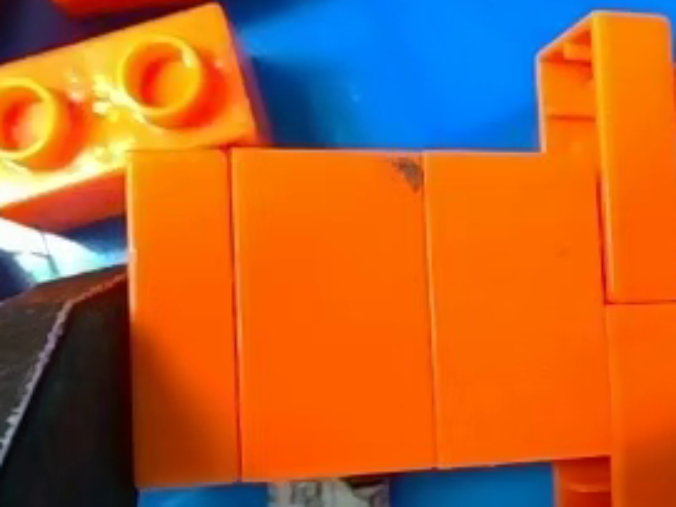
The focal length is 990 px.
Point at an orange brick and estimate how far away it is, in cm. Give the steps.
Location: (333, 300)
Endpoints: (327, 152), (339, 474)
Size in pixels = √((339 − 327)² + (474 − 152)²) = 322 px
Real size ≈ 3.1 cm
Depth = focal length × real size / size in pixels = 990 × 3.1 / 322 = 9.5 cm
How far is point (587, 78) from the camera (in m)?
0.104
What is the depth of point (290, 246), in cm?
9.4
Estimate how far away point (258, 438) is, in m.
0.093
